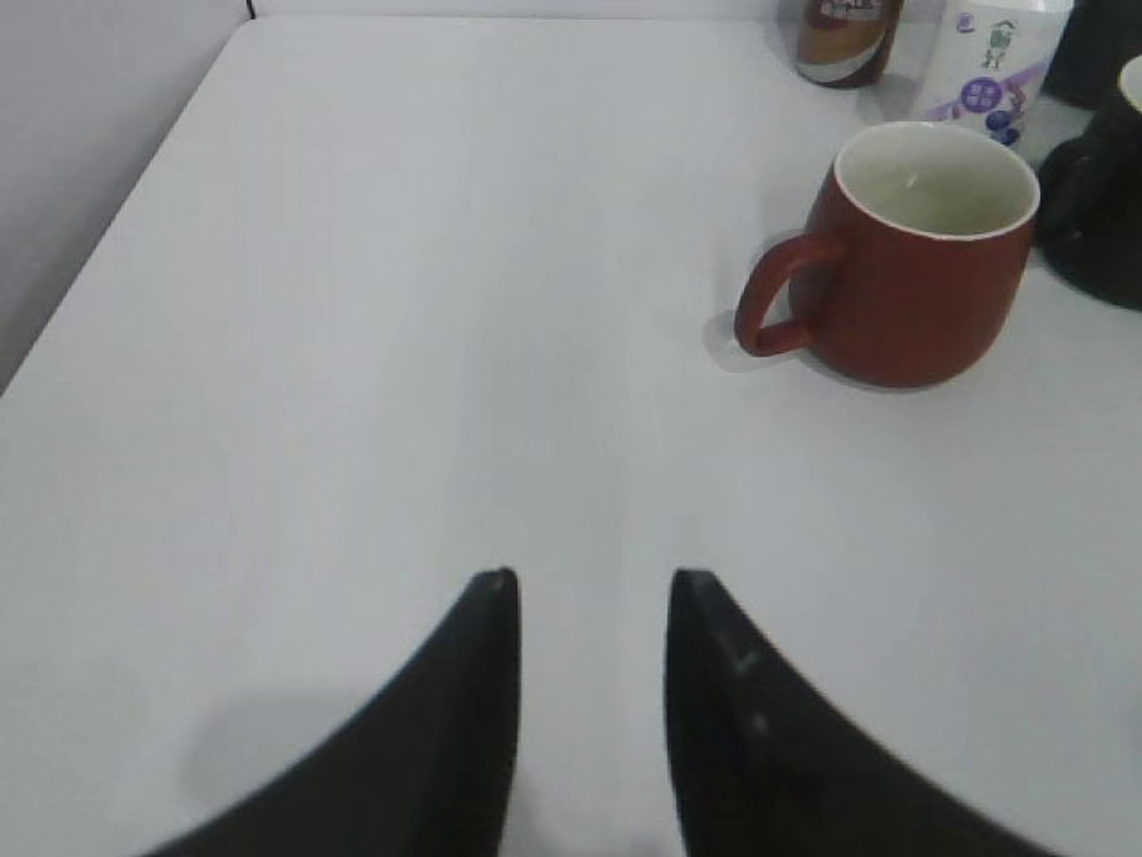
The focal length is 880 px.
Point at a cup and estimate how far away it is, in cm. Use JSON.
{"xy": [910, 250], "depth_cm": 32.6}
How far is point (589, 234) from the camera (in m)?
0.45
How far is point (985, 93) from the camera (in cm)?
44.8
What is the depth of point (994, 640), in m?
0.30
